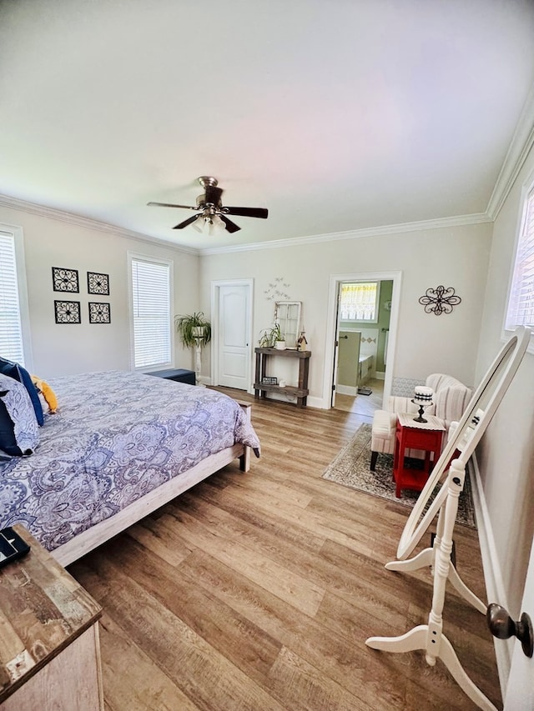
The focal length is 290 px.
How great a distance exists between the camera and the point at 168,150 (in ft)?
7.23

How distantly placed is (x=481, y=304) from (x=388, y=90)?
2.73 m

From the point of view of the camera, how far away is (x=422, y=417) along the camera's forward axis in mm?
2412

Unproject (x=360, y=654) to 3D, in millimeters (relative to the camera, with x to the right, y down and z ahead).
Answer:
(409, 1306, 1252)

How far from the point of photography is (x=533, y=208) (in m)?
1.87

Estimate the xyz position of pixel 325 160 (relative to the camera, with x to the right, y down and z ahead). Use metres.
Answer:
(0.47, -1.55, 2.27)

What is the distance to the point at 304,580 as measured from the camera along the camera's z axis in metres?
1.60

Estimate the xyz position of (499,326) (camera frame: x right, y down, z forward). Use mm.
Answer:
(1965, -247, 2428)

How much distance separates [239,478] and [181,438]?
86 centimetres

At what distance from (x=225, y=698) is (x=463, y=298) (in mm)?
4005

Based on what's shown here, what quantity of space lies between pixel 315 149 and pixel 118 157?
1.58m

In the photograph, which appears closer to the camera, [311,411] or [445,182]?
[445,182]

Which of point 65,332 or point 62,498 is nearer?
point 62,498

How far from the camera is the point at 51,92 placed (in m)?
1.67

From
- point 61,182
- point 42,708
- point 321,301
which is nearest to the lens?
point 42,708

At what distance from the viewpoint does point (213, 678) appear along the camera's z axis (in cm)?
116

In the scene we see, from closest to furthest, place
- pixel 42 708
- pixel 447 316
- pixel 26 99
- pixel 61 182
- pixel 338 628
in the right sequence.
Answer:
pixel 42 708, pixel 338 628, pixel 26 99, pixel 61 182, pixel 447 316

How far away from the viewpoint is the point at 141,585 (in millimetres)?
1548

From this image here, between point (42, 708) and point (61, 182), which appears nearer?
point (42, 708)

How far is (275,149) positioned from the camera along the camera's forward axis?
7.08 ft

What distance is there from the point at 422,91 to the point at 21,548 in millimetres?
2689

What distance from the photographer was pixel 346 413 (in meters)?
4.41

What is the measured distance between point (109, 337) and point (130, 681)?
4.03 metres
